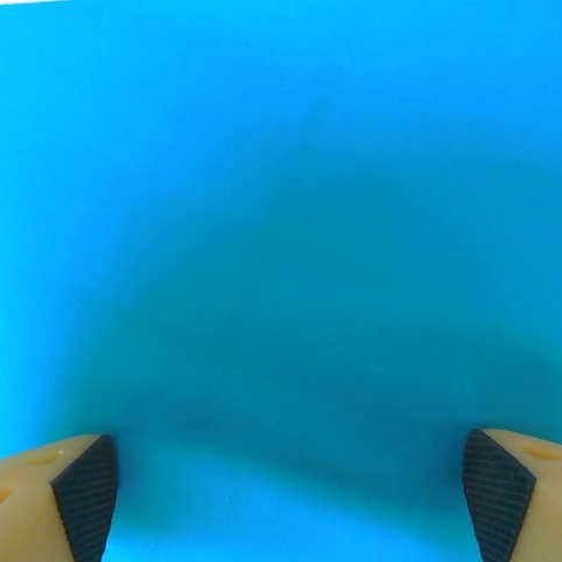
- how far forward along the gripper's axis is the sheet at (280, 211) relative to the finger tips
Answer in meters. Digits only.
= 0.016
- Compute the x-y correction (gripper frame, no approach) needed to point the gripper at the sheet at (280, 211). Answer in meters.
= 0.002 to the left and 0.046 up
